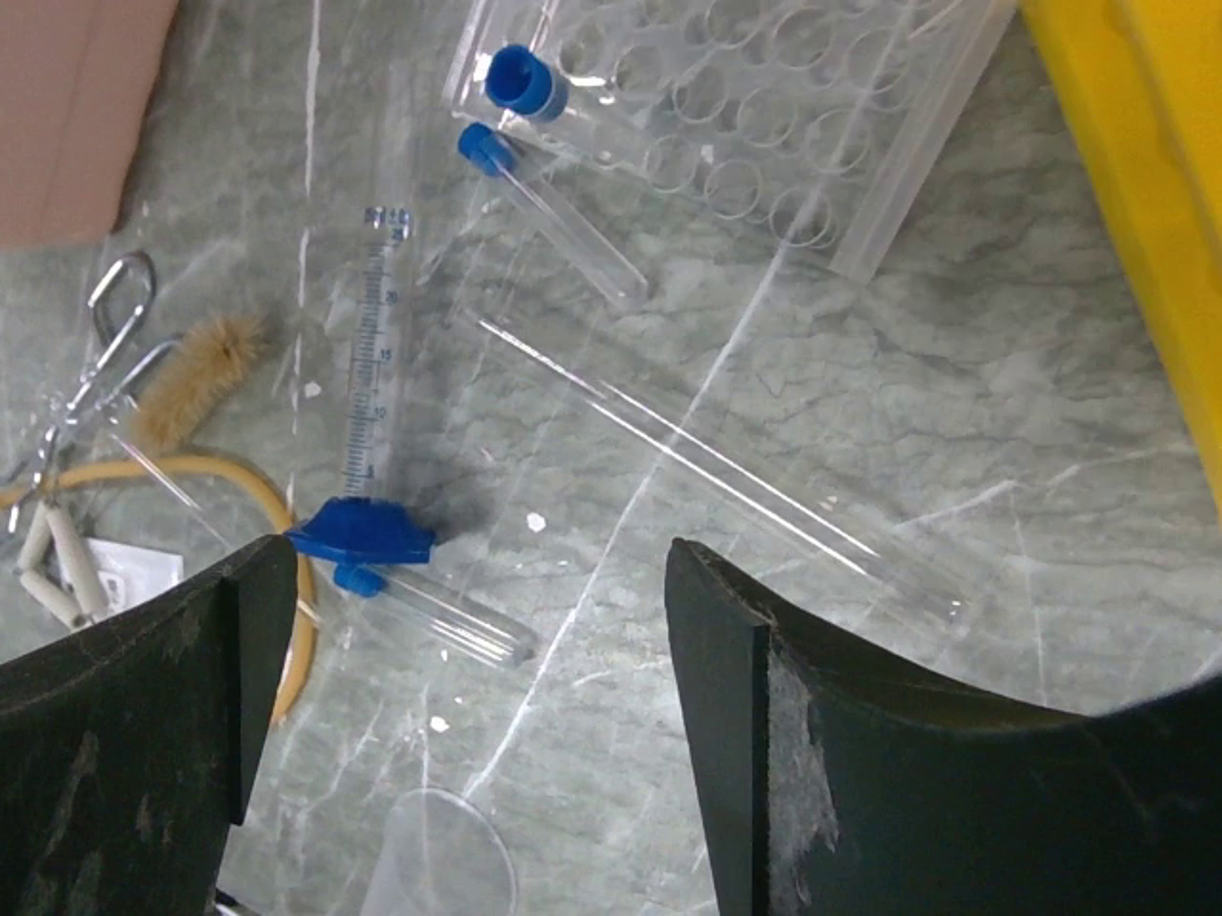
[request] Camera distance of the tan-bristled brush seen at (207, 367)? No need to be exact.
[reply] 33 cm
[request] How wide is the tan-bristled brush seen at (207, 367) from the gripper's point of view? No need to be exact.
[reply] 3 cm
